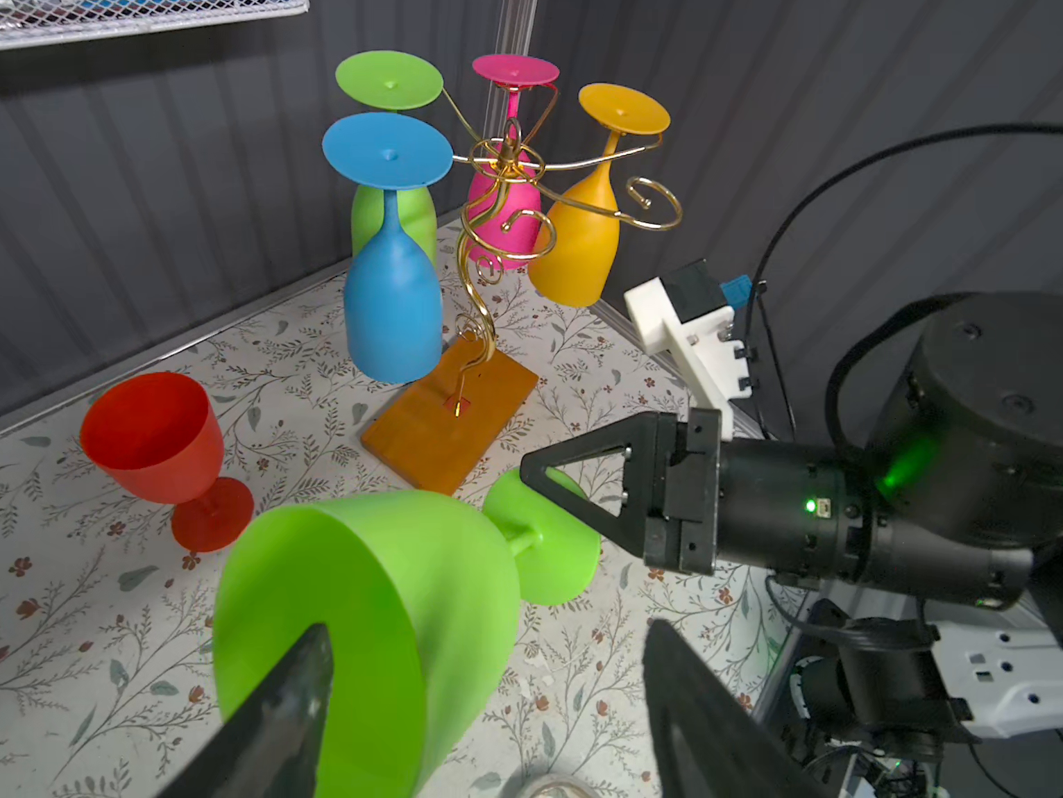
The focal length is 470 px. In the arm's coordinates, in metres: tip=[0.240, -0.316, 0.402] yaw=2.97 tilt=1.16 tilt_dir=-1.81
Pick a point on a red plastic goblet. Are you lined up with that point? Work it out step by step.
Red plastic goblet: pixel (150, 435)
Going straight down, the gripper lands at: (461, 688)
Error right in the image ≈ -0.242 m
Error up in the image ≈ 0.200 m
Image right, in the arm's axes = (cos(yaw), sin(yaw)) = (cos(2.97), sin(2.97)) = (-0.985, 0.171)
Image up, in the arm's axes = (-sin(yaw), cos(yaw)) = (-0.171, -0.985)
Move = error right × image right + error up × image up = -0.242 × (-0.985, 0.171) + 0.200 × (-0.171, -0.985) = (0.204, -0.238) m
Goal = tip + move = (0.240, -0.316) + (0.204, -0.238) = (0.444, -0.554) m
Length of the move = √(0.204² + (-0.238)²) = 0.313 m
Lined up (within 0.02 m)? 0.313 ≥ 0.02, so no
